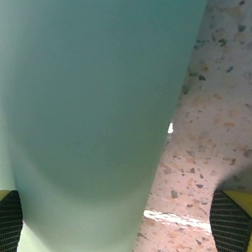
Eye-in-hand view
the move, not forward, that aims the claw at the paper at pixel <72, 59>? Answer: Move 11 mm left and 47 mm up to align with the paper at pixel <72, 59>.
